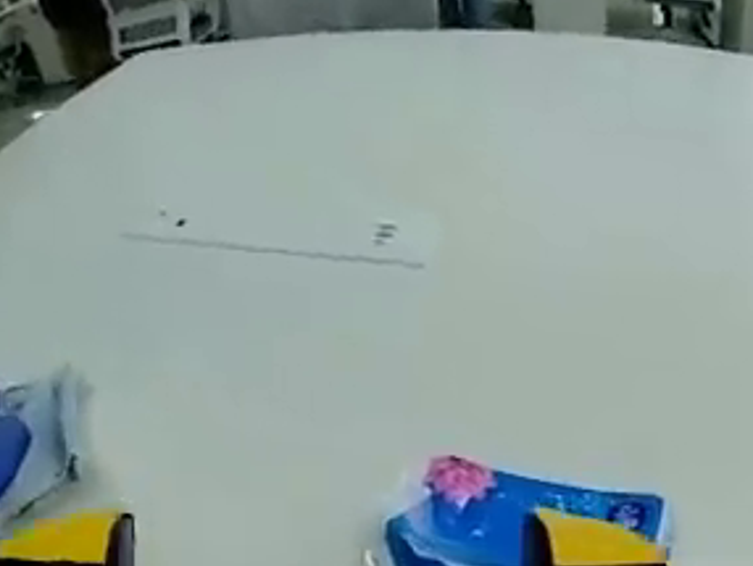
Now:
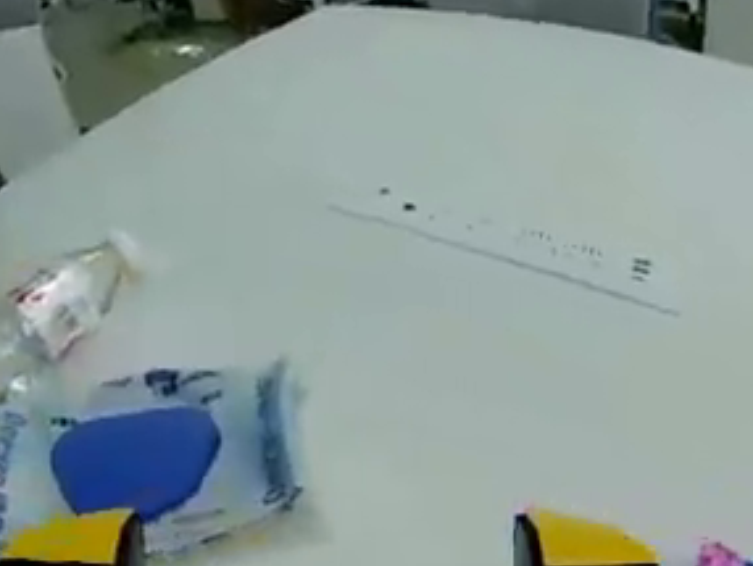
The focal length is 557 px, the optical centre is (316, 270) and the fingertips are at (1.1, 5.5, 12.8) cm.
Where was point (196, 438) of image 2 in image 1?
[9, 439]
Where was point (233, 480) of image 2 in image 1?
[37, 465]
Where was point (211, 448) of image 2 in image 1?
[23, 445]
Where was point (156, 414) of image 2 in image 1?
out of view
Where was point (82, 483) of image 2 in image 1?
out of view
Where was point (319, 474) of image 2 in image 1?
[106, 451]
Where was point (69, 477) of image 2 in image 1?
out of view
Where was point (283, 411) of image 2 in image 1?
[67, 405]
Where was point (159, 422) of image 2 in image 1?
out of view
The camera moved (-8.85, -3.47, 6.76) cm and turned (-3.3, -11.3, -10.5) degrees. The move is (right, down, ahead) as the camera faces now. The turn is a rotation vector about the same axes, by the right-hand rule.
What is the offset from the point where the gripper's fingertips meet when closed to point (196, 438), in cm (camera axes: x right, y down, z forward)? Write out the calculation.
Match in image 1: (9, 439)
Lens distortion: too large to triangulate
Depth by eye ≈ 30.5 cm
Right of the camera ≈ -6.9 cm
Down from the camera ≈ 9.7 cm
Offset = (right, down, depth) - fingertips = (-6.9, 9.7, 30.5) - (1.1, 5.5, 12.8) = (-8.0, 4.2, 17.7) cm
Between the fingers? no
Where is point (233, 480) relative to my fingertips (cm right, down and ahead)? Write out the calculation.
Match in image 1: (37, 465)
Lens distortion: too large to triangulate
Depth by eye ≈ 28.0 cm
Right of the camera ≈ -4.5 cm
Down from the camera ≈ 11.2 cm
Offset = (right, down, depth) - fingertips = (-4.5, 11.2, 28.0) - (1.1, 5.5, 12.8) = (-5.6, 5.7, 15.2) cm
Between the fingers? no
